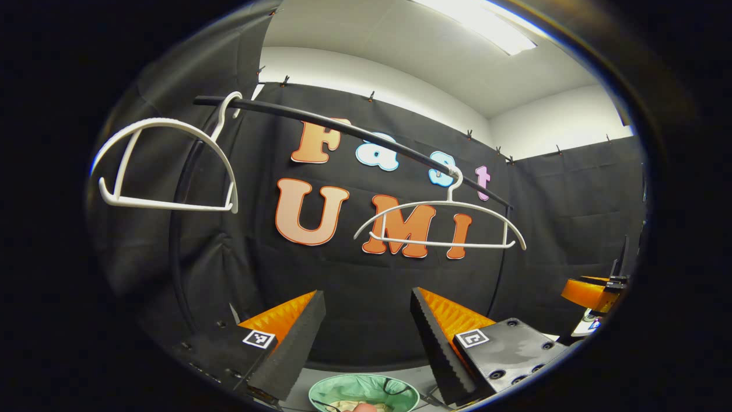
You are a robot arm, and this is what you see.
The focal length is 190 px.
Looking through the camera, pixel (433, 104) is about 1570 millimetres away.
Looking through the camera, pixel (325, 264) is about 779 millimetres away.
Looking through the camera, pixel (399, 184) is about 919 millimetres away.
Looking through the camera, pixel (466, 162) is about 1067 millimetres away.
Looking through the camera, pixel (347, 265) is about 800 millimetres away.
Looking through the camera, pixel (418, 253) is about 873 millimetres away.
